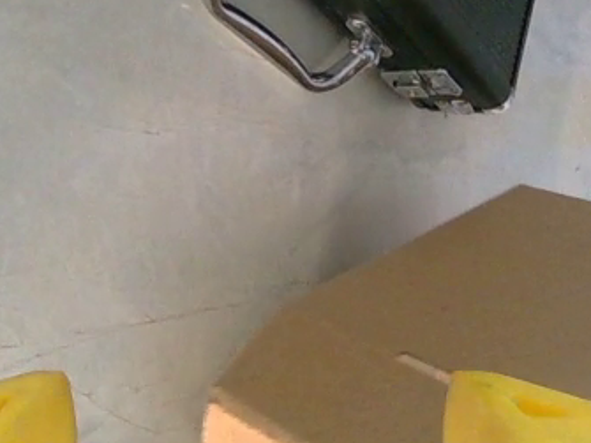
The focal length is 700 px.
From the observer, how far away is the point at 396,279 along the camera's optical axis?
0.309 m

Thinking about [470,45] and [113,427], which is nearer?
[113,427]

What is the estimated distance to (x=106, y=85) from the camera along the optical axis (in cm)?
26.4

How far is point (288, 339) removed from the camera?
10.52 inches

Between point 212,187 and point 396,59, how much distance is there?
12.8 centimetres

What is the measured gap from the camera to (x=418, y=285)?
303 mm

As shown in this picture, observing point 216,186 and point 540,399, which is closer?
point 540,399

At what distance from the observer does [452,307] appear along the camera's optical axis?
0.285 m

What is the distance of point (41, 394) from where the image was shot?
8.2 centimetres

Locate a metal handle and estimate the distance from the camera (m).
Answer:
[267, 39], 0.318 m

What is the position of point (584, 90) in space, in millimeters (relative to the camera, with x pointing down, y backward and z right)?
(-131, -699, 290)

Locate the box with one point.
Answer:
[512, 357]

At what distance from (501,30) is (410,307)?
0.598ft

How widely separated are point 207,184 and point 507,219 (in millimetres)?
159

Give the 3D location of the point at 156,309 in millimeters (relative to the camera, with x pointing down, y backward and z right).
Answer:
(37, -299, -60)

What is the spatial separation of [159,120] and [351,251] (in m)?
0.162

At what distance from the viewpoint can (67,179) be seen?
0.841 ft

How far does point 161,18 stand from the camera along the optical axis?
28.0 cm

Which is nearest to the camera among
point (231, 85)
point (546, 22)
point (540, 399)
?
point (540, 399)
